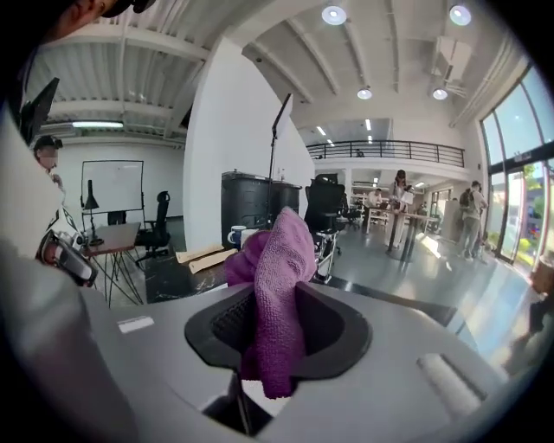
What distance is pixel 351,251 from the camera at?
205 cm
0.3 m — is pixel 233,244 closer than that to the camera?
No
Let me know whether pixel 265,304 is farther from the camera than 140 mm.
No
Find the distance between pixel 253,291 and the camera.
9 cm
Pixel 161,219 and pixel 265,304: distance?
224 cm
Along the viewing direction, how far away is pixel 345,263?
162 cm
